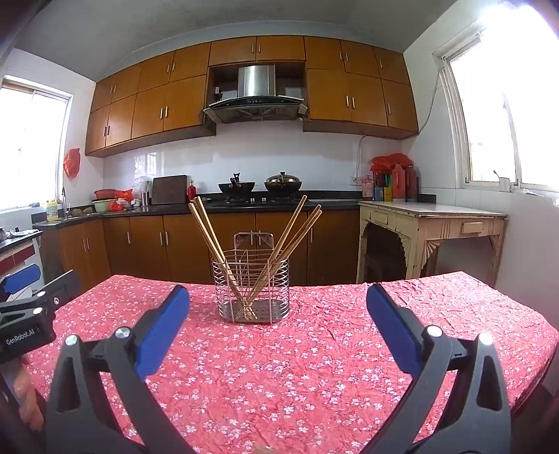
The camera is separated from point (320, 388) by 0.22 m.
The actual distance between point (321, 180) and point (454, 148) is close to 1.29 m.
Checking point (454, 148) against point (249, 349), the one with less depth is point (249, 349).
The straight-line distance between point (249, 349) and point (384, 193) is 1.92 m.
The distance from the camera to point (384, 193) is 1.83 m.
